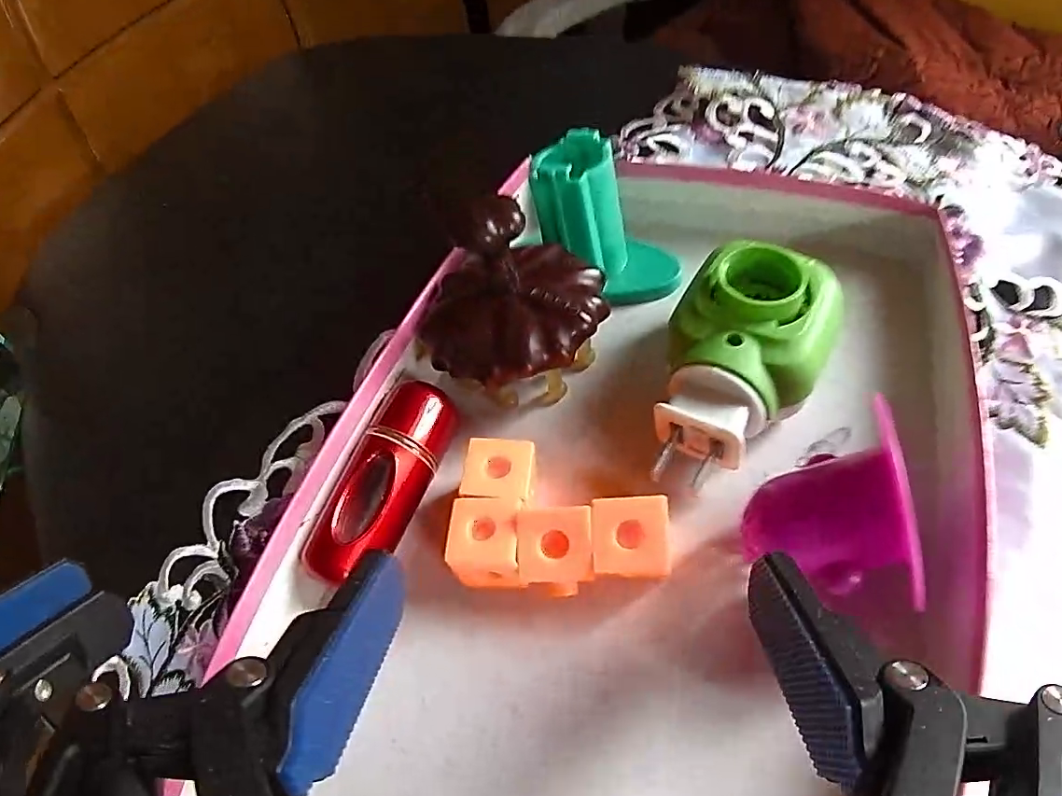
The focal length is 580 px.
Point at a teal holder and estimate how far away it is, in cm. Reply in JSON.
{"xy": [570, 177], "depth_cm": 19.1}
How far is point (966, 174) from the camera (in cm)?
25.3
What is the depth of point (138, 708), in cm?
6.1
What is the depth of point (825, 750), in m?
0.069
